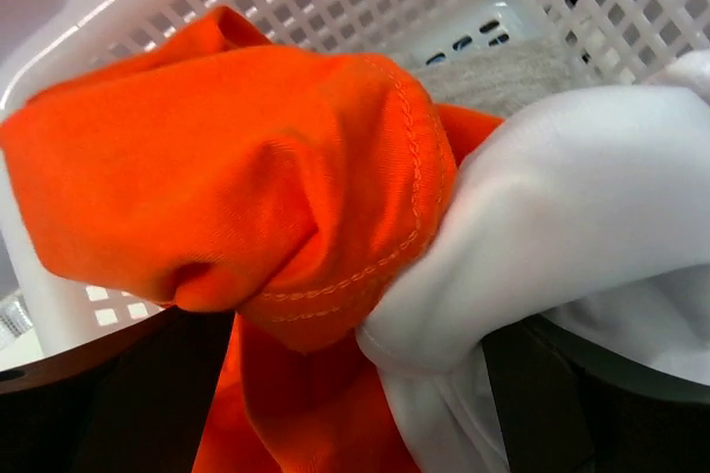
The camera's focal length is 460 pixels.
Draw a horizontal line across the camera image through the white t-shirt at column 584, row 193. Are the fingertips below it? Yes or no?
Yes.
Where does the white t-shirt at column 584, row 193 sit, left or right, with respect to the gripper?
The white t-shirt at column 584, row 193? right.
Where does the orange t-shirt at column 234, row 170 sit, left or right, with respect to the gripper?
The orange t-shirt at column 234, row 170? left.
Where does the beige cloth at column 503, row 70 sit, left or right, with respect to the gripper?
The beige cloth at column 503, row 70? right.
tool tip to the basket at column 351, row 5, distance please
It's 13.5cm.
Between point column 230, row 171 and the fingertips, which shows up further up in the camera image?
In the camera image, point column 230, row 171 appears further up.
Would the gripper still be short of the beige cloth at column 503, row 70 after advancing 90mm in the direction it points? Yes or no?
Yes
